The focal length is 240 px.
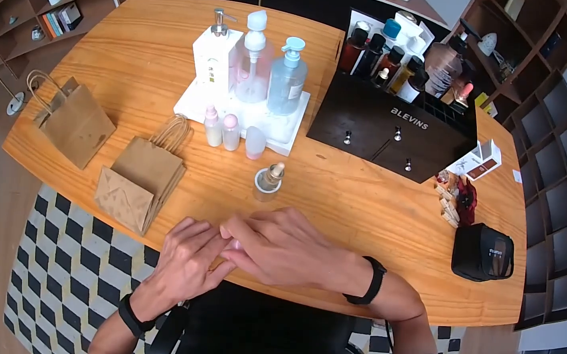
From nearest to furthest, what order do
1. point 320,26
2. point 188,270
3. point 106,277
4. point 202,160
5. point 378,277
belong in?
1. point 188,270
2. point 378,277
3. point 202,160
4. point 320,26
5. point 106,277

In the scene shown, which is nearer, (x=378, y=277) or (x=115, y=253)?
(x=378, y=277)

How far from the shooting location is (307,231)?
0.877ft

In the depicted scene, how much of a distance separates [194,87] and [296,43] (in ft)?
0.79

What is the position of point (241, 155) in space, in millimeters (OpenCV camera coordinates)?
(-80, -41, 468)

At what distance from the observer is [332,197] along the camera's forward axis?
46.2 cm

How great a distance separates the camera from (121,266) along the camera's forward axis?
3.103 feet

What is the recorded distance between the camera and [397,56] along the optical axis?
0.33 meters

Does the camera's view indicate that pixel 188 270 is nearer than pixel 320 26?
Yes

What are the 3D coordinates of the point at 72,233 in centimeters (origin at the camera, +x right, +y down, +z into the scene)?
(-113.3, 32.3, 93.4)

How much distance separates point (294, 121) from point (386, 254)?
32.5 centimetres

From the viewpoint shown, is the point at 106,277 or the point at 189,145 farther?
the point at 106,277

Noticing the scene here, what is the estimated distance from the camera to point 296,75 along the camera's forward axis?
0.42 meters

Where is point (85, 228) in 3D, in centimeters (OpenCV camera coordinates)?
(-103.7, 28.5, 96.0)

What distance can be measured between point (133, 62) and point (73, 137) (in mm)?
299

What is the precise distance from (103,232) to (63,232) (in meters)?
0.30

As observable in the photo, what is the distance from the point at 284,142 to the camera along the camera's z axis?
46.2 centimetres

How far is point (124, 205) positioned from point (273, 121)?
1.069 ft

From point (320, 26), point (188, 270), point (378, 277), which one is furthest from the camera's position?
point (320, 26)

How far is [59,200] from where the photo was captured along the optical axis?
0.94 meters

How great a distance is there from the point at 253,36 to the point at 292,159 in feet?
0.80

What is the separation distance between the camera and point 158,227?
37.9 cm

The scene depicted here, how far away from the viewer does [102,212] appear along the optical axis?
0.37m
